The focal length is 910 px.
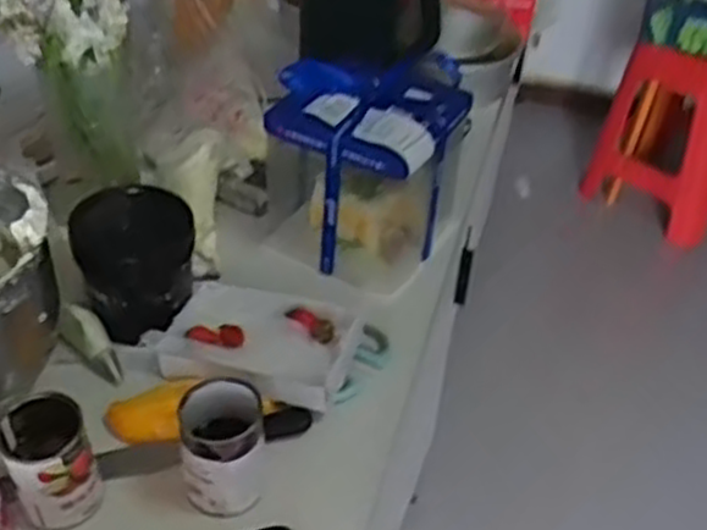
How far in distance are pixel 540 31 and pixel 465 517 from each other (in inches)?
64.07

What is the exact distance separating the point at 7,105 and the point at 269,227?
1.199ft

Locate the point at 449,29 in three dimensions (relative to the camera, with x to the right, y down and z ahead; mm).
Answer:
(144, -352, 1367)

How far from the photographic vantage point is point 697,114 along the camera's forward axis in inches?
91.61

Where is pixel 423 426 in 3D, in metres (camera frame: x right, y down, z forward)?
(0.133, 0.309, 1.745)

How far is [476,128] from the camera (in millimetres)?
1355

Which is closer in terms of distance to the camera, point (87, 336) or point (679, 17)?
point (87, 336)

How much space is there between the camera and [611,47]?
2672 millimetres

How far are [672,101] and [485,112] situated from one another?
1.244 metres

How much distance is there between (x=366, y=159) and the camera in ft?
3.177

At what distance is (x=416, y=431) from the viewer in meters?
1.750

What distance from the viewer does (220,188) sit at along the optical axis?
1209mm

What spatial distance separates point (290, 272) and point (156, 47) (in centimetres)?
33.8

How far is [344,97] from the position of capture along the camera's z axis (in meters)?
1.029

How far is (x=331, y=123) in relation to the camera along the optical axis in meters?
0.990

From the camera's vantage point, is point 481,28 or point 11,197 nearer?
point 11,197

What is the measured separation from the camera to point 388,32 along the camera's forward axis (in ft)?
4.587

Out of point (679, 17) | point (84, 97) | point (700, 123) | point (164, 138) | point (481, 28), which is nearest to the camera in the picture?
point (84, 97)

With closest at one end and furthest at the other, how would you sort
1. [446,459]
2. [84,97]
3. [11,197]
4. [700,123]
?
[11,197] → [84,97] → [446,459] → [700,123]

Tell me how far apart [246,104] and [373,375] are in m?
0.527

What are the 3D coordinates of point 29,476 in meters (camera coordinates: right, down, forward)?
(-0.270, 0.177, 0.756)

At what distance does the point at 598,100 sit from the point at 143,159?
6.152 ft
